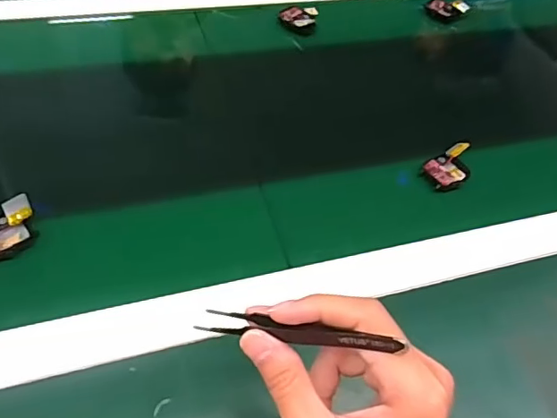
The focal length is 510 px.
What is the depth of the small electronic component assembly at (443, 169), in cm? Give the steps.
Edges: (421, 174), (470, 144)
Physical span parallel to the image plane: about 5.6 cm
Span in the image = sqrt((470 - 421)^2 + (174 - 144)^2) = 57 px
Distance = focal length * physical span / span in the image = 510 * 5.6 / 57 = 50.1 cm
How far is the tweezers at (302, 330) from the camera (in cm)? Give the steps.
Edges: (212, 314), (404, 343)
Physical span parallel to the image plane: about 9.8 cm
Span in the image = sqrt((404 - 212)^2 + (343 - 314)^2) = 194 px
Distance = focal length * physical span / span in the image = 510 * 9.8 / 194 = 25.8 cm
